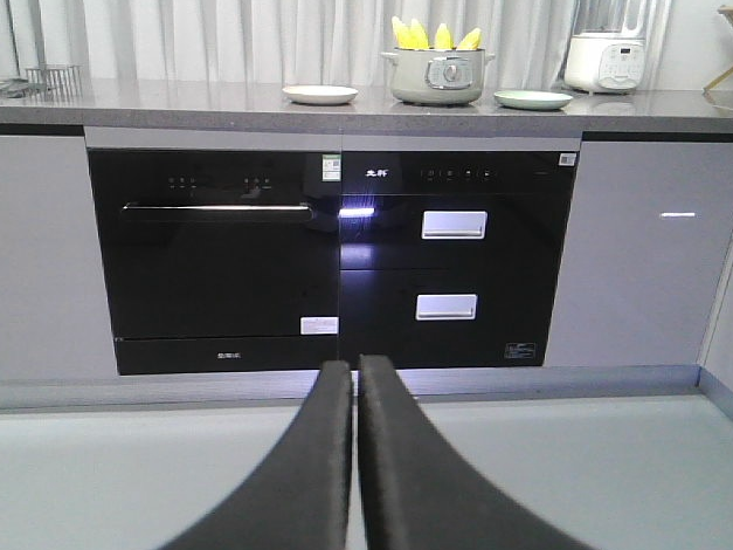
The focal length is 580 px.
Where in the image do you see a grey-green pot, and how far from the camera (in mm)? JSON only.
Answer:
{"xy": [435, 77], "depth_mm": 1401}

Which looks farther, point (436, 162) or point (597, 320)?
point (597, 320)

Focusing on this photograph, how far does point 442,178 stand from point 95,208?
83.6cm

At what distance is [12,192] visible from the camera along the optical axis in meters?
1.344

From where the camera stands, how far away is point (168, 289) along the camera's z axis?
1.466 meters

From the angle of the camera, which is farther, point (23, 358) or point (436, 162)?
point (23, 358)

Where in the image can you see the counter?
[167, 110]

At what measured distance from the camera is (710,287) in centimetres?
163.2

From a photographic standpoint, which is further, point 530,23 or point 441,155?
point 530,23

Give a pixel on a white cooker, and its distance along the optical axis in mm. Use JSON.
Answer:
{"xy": [604, 61], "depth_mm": 1754}

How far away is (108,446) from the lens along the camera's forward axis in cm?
146.3

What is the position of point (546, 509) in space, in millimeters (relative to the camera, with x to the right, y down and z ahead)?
(398, 519, 1334)

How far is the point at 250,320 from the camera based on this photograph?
1.530 metres

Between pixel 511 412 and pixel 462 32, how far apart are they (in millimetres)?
1192

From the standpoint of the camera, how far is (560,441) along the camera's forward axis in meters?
1.548

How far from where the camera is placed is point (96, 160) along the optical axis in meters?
1.331

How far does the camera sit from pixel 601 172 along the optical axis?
4.786 feet

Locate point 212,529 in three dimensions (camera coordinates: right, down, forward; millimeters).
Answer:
(-17, 27, 64)

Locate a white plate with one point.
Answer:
(320, 94)

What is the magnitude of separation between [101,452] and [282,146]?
869 millimetres

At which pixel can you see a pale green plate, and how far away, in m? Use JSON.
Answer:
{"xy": [534, 100], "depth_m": 1.406}

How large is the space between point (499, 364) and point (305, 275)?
0.618m
